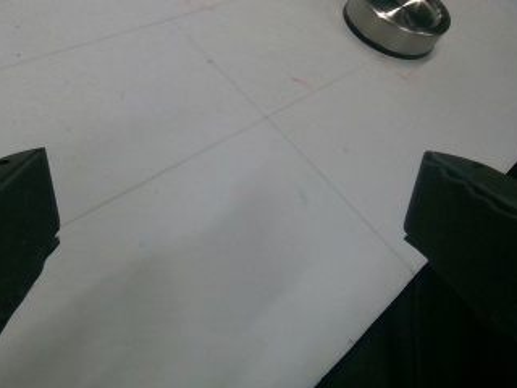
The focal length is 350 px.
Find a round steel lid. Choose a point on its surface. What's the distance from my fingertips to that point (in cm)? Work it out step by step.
Where the fingertips would meet: at (225, 179), depth ≈ 10.8 cm
Round steel lid: at (401, 26), depth ≈ 23.7 cm
Ahead = object depth - fingertip depth = 23.7 - 10.8 = 12.9 cm
Right of the fingertips ≈ 12.5 cm
Down from the fingertips ≈ -10.9 cm
Total distance = sqrt(ahead^2 + right^2 + down^2) = sqrt(12.9^2 + 12.5^2 + (-10.9)^2) = 21.0 cm
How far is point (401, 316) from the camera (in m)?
0.153
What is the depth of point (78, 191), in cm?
15.1
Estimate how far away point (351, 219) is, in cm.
17.4
